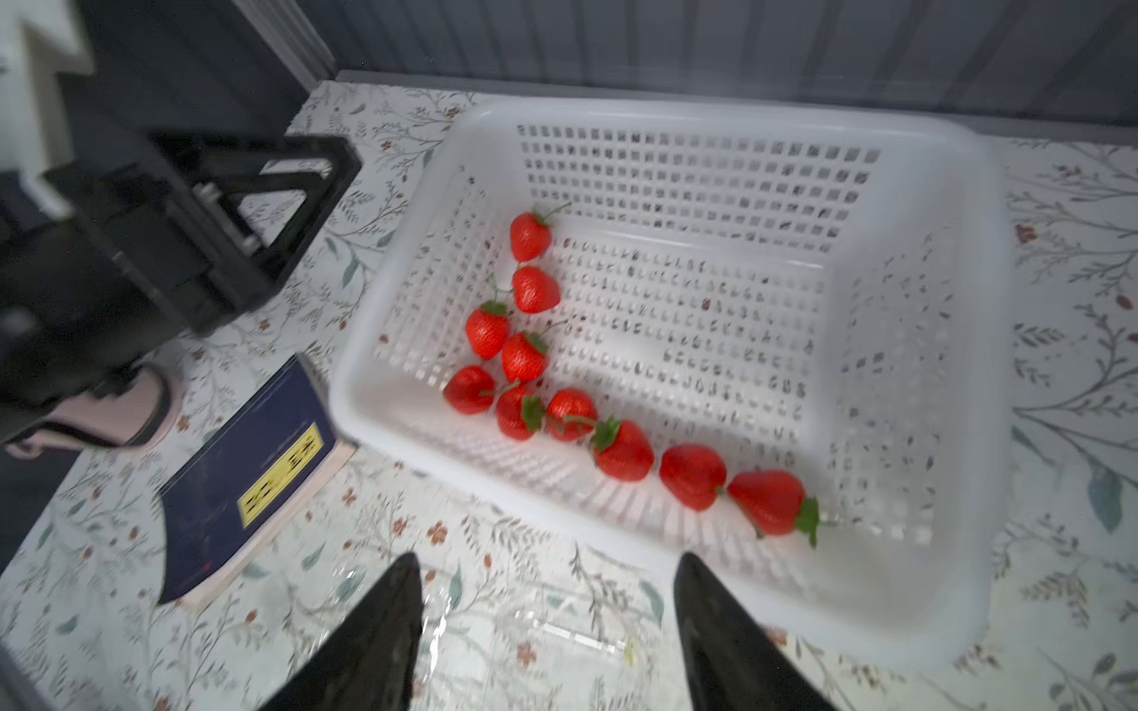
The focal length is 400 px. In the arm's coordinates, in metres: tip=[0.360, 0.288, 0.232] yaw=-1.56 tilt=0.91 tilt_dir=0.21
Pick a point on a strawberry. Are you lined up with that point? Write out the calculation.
Strawberry: pixel (693, 470)
Going straight down, the gripper lands at: (612, 557)
Offset right in the picture ≈ 0.048 m
Offset up in the picture ≈ 0.046 m
Picture right, in the arm's axes = (cos(yaw), sin(yaw)) = (cos(-1.56), sin(-1.56)) = (0.011, -1.000)
Picture up, in the arm's axes = (-sin(yaw), cos(yaw)) = (1.000, 0.011)
Move = offset right * picture right + offset up * picture up = 0.048 * (0.011, -1.000) + 0.046 * (1.000, 0.011) = (0.047, -0.047) m
Target = tip + move = (0.360, 0.288) + (0.047, -0.047) = (0.407, 0.241) m
Length of the move = sqrt(0.047^2 + (-0.047)^2) = 0.066 m
Lined up (within 0.02 m)? 0.066 >= 0.02, so no
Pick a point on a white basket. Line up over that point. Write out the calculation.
White basket: pixel (776, 258)
Going straight down, the gripper lands at: (612, 557)
Offset right in the picture ≈ 0.133 m
Offset up in the picture ≈ 0.202 m
Picture right, in the arm's axes = (cos(yaw), sin(yaw)) = (cos(-1.56), sin(-1.56)) = (0.011, -1.000)
Picture up, in the arm's axes = (-sin(yaw), cos(yaw)) = (1.000, 0.011)
Move = offset right * picture right + offset up * picture up = 0.133 * (0.011, -1.000) + 0.202 * (1.000, 0.011) = (0.203, -0.131) m
Target = tip + move = (0.360, 0.288) + (0.203, -0.131) = (0.563, 0.157) m
Length of the move = sqrt(0.203^2 + (-0.131)^2) = 0.242 m
Lined up to begin with (within 0.02 m)? 0.242 >= 0.02, so no
